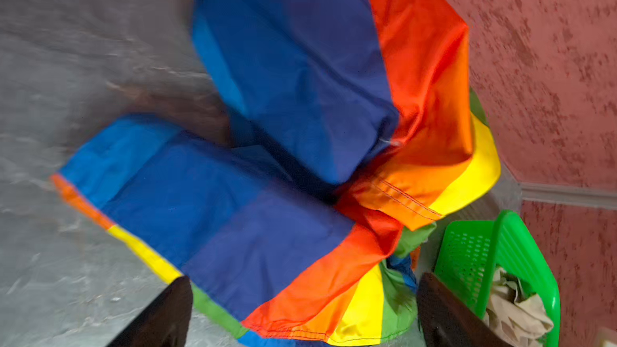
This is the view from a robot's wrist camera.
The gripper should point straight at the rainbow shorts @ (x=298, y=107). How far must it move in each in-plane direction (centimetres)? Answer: 0.3 centimetres to the left, then 0.4 centimetres up.
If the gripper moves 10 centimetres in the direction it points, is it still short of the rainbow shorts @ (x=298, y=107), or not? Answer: Yes.
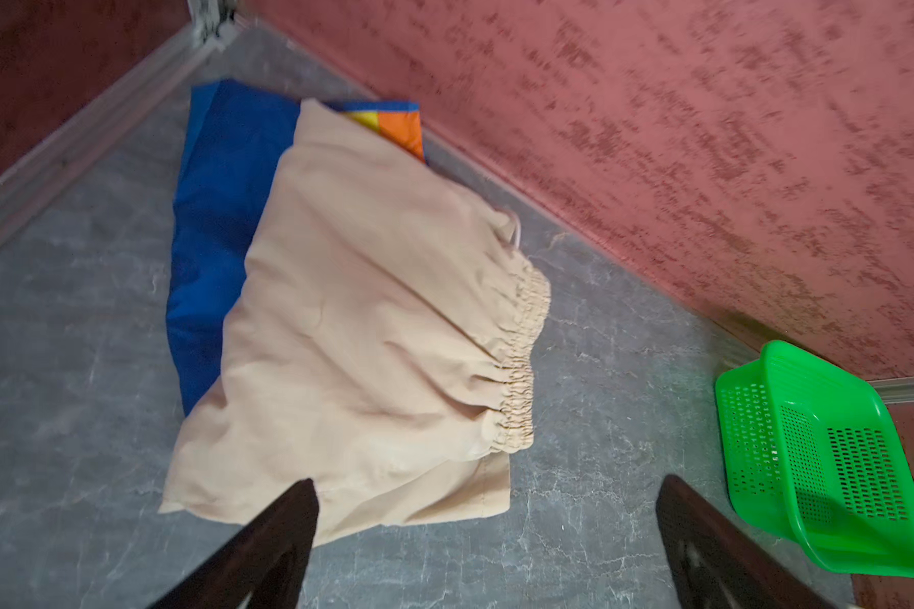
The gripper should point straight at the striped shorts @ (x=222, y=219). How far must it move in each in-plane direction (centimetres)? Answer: 20.7 centimetres to the left, then 1.9 centimetres up.
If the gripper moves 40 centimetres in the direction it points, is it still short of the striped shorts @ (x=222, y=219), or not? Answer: No.
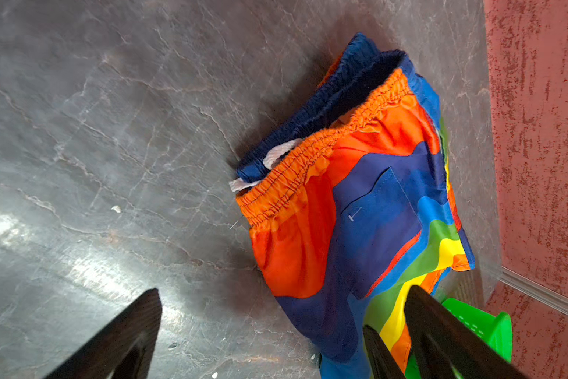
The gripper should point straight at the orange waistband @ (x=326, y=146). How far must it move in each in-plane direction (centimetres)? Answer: 3.2 centimetres to the right, then 1.7 centimetres up.
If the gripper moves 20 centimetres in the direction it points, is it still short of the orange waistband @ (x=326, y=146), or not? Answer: No.
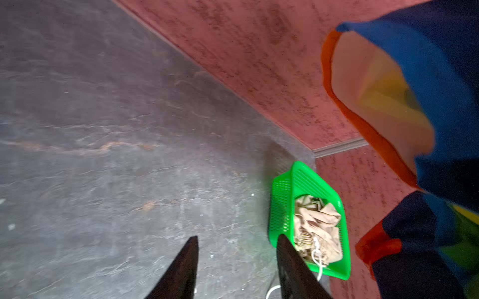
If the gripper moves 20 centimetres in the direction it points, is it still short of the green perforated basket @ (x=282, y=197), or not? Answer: Yes.
